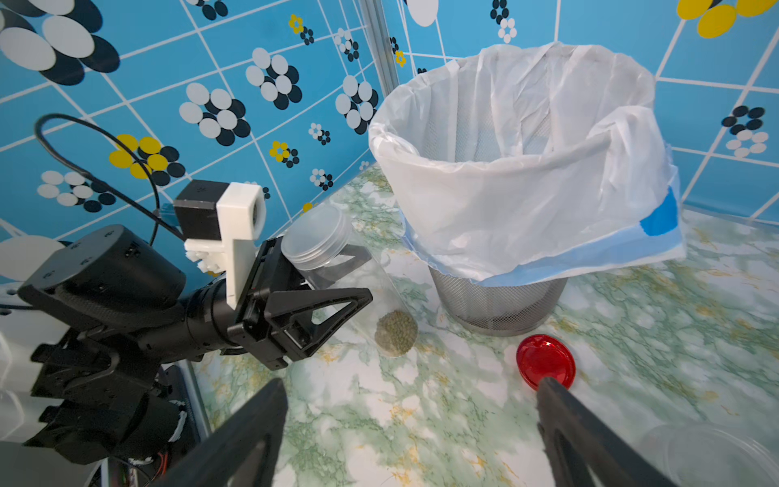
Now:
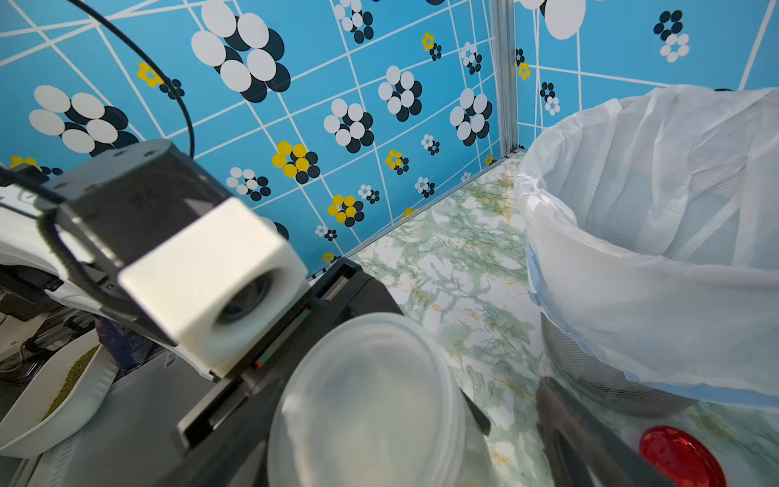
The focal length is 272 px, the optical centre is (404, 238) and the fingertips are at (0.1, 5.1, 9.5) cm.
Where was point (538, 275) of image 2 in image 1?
[404, 221]
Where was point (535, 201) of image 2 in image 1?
[379, 141]
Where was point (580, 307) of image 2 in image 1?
[432, 234]
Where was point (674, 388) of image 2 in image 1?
[505, 278]
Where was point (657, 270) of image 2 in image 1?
[467, 173]
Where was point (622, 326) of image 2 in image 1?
[467, 241]
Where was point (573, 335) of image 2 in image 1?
[441, 269]
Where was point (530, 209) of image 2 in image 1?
[376, 149]
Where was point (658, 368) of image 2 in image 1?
[496, 269]
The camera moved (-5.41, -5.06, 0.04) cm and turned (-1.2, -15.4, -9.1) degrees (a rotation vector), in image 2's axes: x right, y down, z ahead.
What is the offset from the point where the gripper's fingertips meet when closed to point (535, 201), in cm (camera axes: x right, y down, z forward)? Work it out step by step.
Same point in image 1: (379, 141)
Lens distortion: small
Without the rotation = (379, 141) rotated by (1.2, 15.4, 9.1) degrees = (469, 136)
Disparity in x = 469 - 535 = -66 px
Pixels from centre = 469 - 404 = 65 px
Depth = (focal length * move right - pixels from centre * move ahead) / disparity = (272 * (-5.41) - 65 * 0.04) / (-66) = (-1471.52 - 2.6) / (-66) = -1474.12 / (-66) = 22.3 cm
Right of the camera: about 10.7 cm
Down from the camera: about -2.8 cm
Offset = (right, down, depth) - fingertips = (10.7, -2.8, 22.3) - (0.1, 5.1, 9.5) = (10.6, -7.9, 12.8) cm
Would the fingertips close on that exact spot? no
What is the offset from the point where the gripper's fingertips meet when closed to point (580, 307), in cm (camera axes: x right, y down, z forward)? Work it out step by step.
Same point in image 1: (432, 234)
Lens distortion: small
Without the rotation = (432, 234) rotated by (1.2, 15.4, 9.1) degrees = (510, 239)
Disparity in x = 510 - 580 = -70 px
Pixels from centre = 510 - 404 = 106 px
Depth = (focal length * move right - pixels from centre * move ahead) / disparity = (272 * (-5.41) - 106 * 0.04) / (-70) = (-1471.52 - 4.24) / (-70) = -1475.76 / (-70) = 21.1 cm
Right of the camera: about 13.7 cm
Down from the camera: about 5.0 cm
Offset = (right, down, depth) - fingertips = (13.7, 5.0, 21.1) - (0.1, 5.1, 9.5) = (13.6, -0.1, 11.6) cm
Would the fingertips close on that exact spot? no
